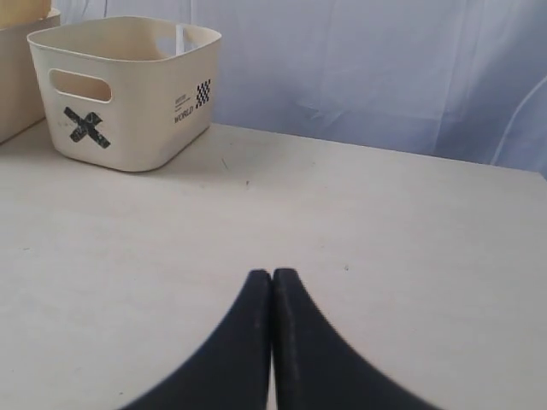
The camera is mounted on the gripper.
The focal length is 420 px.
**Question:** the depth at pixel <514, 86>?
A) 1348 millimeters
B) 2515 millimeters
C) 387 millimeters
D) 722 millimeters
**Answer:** D) 722 millimeters

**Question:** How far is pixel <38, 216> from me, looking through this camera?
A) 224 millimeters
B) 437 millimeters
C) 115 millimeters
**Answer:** B) 437 millimeters

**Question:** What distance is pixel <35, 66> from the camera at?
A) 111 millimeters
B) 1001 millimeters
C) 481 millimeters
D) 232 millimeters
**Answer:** C) 481 millimeters

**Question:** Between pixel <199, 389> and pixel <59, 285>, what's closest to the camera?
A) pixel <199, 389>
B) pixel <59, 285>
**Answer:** A) pixel <199, 389>

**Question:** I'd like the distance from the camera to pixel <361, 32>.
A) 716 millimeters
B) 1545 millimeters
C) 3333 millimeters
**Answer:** A) 716 millimeters

